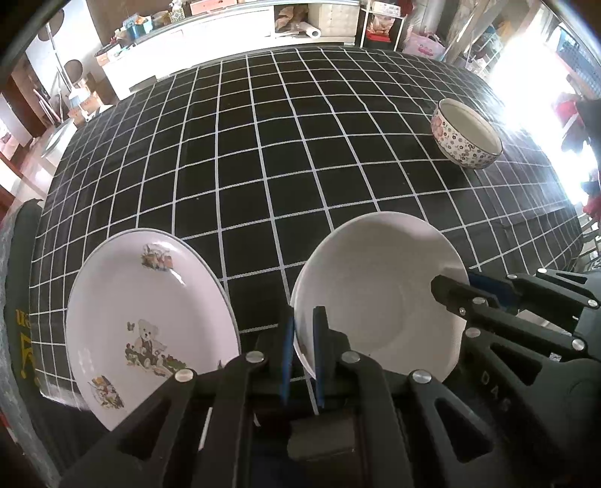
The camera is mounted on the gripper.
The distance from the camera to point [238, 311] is 182mm.
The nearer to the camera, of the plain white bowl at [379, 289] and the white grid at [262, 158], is the plain white bowl.
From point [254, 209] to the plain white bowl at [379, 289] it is 135mm.
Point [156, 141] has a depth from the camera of 249mm.
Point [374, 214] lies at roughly 126mm from the camera.
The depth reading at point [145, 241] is 158mm.
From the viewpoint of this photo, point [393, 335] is 144mm away.
